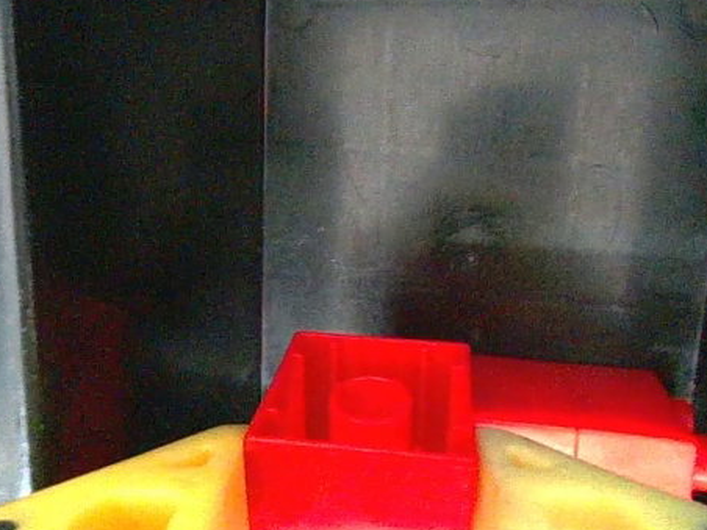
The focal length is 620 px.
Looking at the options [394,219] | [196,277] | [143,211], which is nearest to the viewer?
[143,211]

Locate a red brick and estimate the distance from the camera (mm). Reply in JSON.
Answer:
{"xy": [360, 446], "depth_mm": 80}

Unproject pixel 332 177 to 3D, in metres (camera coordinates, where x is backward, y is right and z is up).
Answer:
(-0.139, -0.005, 0.020)

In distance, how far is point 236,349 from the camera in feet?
0.45

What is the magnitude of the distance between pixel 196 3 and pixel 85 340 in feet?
0.20

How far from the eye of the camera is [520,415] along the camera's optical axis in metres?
0.11

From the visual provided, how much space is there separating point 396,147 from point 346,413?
0.221 feet

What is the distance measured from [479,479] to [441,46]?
0.09 meters

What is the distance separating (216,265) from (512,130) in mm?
68

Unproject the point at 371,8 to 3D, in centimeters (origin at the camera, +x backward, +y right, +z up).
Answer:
(-13.0, 0.4, 5.5)

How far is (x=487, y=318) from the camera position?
0.14 m

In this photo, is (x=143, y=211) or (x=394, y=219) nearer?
(x=143, y=211)

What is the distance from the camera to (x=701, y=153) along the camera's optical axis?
121 millimetres

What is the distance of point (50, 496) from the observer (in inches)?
2.78

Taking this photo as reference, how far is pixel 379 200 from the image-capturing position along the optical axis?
138mm

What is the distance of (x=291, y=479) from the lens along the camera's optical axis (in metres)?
0.08

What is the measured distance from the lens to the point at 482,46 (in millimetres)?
126

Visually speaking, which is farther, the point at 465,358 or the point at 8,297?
the point at 465,358
